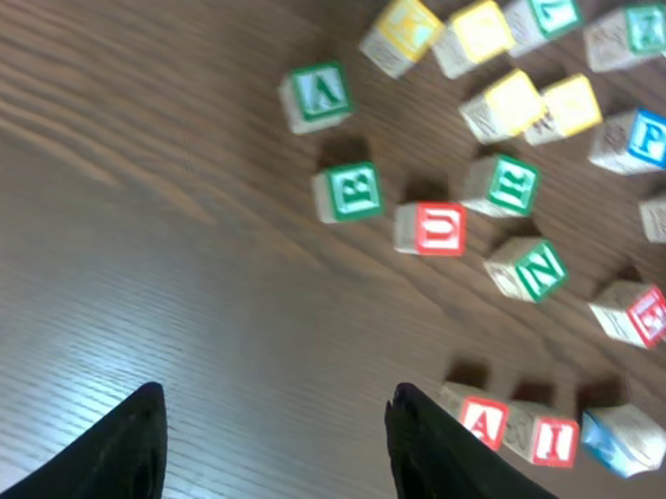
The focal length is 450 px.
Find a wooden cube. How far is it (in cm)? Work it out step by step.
Position in the image: (633, 311)
Edge pixels: (608, 335), (661, 292)
Size in the image = sqrt((661 - 608)^2 + (335 - 292)^2) = 68 px
Real size: about 4.3 cm
Distance from the camera = focal length * real size / size in the image = 450 * 4.3 / 68 = 28.5 cm
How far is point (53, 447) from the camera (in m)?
0.267
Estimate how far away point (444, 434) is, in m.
0.070
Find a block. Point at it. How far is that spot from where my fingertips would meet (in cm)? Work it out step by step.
Where the fingertips would meet: at (269, 409), depth: about 9.5 cm
Block: at (525, 265), depth: about 27.5 cm
Ahead = object depth - fingertip depth = 27.5 - 9.5 = 18.0 cm
Right of the fingertips: about 15.4 cm
Down from the fingertips: about -2.4 cm
Total distance = sqrt(ahead^2 + right^2 + down^2) = sqrt(18.0^2 + 15.4^2 + (-2.4)^2) = 23.8 cm
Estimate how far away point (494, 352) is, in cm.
30.7
